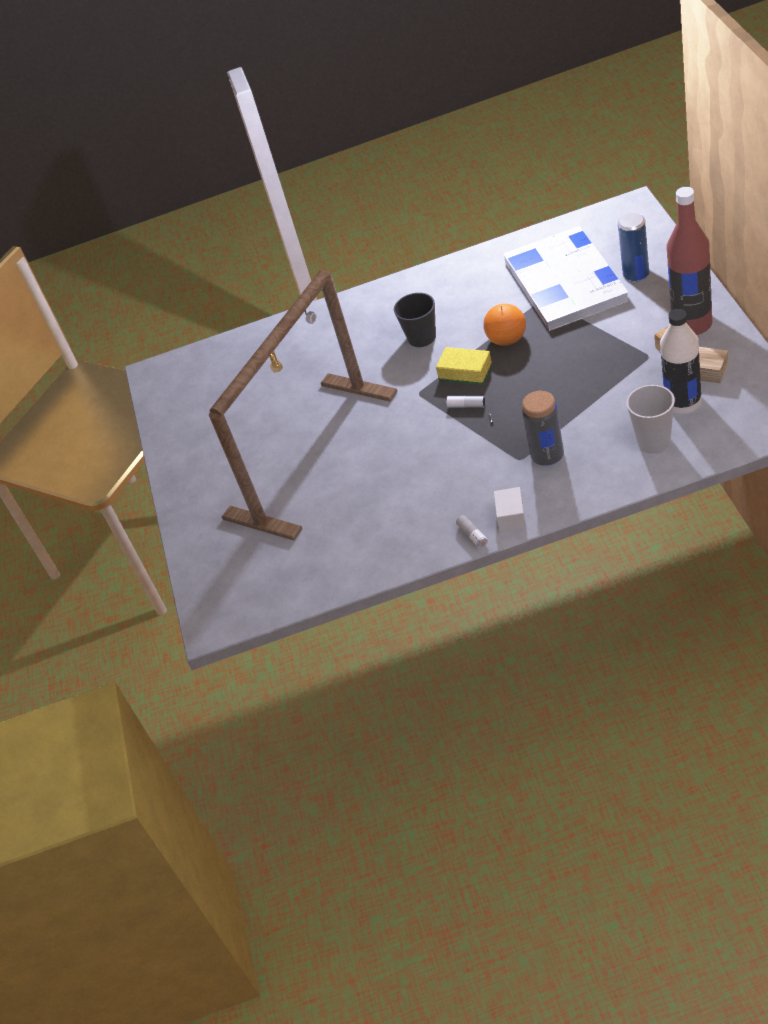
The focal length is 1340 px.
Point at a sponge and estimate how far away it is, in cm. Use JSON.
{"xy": [464, 366], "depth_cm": 256.8}
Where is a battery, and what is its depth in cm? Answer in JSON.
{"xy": [465, 401], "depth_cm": 253.0}
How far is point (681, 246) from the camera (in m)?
2.408
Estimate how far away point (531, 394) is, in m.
2.334
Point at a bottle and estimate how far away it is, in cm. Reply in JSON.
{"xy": [681, 363], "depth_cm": 232.9}
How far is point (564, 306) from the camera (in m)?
2.642
